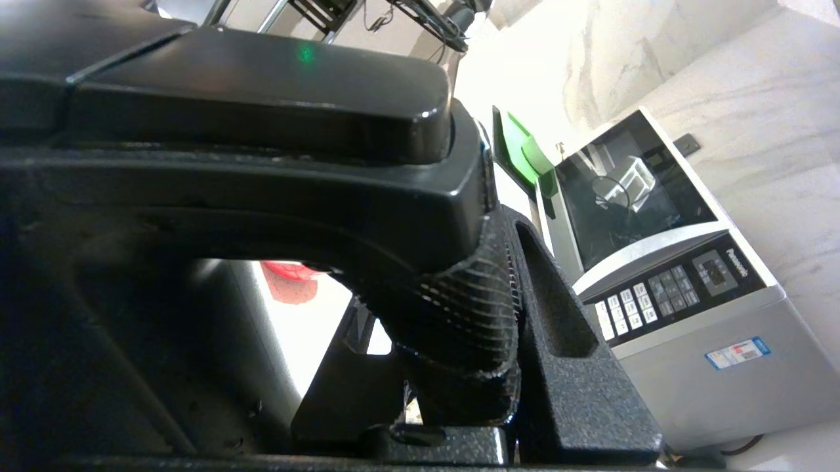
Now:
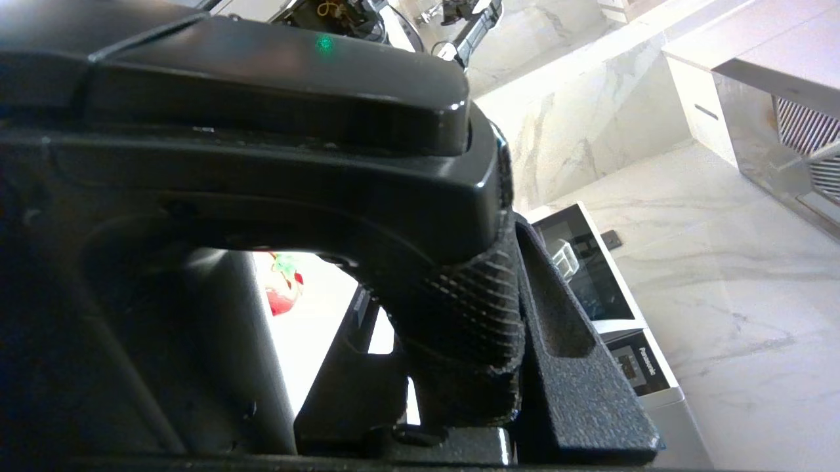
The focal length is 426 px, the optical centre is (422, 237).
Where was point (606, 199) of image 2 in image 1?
[676, 101]
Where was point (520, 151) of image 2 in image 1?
[570, 68]
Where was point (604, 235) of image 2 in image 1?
[677, 141]
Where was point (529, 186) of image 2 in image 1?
[586, 105]
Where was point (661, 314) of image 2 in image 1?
[754, 213]
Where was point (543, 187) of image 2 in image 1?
[602, 102]
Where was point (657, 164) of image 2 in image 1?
[736, 47]
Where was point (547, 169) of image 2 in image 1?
[604, 82]
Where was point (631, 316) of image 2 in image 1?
[714, 218]
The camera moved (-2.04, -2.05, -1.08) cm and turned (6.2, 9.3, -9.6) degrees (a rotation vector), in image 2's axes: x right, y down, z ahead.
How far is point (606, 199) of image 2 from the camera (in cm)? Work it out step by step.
Match in image 1: (676, 101)
Lens distortion: small
Without the rotation = (676, 101) rotated by (-6.2, -9.3, 9.6) degrees = (599, 193)
Shift in x = 599 - 606 = -7 px, too small to triangulate
Estimated depth ≈ 142.4 cm
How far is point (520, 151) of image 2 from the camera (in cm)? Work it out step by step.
Match in image 1: (570, 68)
Lens distortion: small
Without the rotation = (570, 68) rotated by (-6.2, -9.3, 9.6) degrees = (513, 145)
Shift in x = 513 - 520 = -7 px, too small to triangulate
Estimated depth ≈ 151.0 cm
